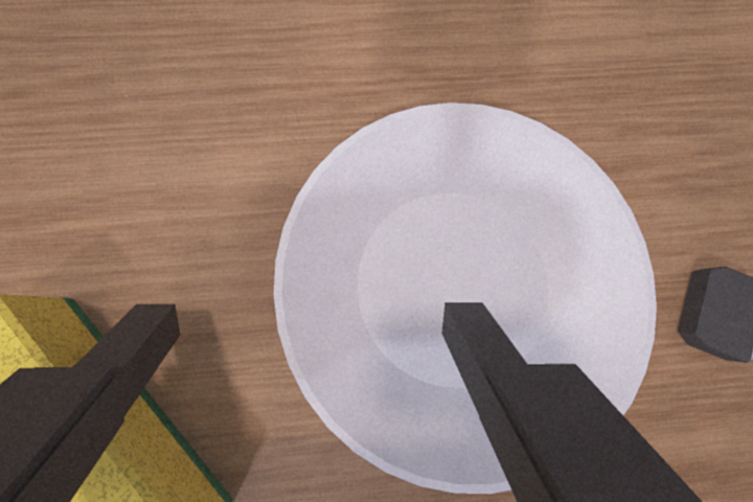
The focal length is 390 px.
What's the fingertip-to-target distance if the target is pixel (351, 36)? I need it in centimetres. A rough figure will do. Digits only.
13
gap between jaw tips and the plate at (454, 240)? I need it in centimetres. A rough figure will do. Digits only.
7
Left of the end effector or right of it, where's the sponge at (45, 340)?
left
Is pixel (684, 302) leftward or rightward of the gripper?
right
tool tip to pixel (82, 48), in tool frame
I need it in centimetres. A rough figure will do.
11 to the left, then 10 up, then 7 forward
